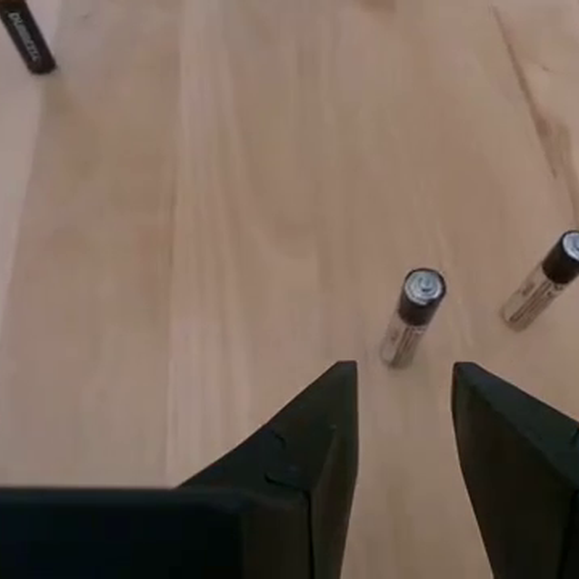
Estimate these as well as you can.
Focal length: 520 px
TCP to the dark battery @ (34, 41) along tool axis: 10.4 cm
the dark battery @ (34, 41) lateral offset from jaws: left 12.7 cm
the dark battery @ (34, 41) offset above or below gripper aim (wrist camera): up 7.7 cm
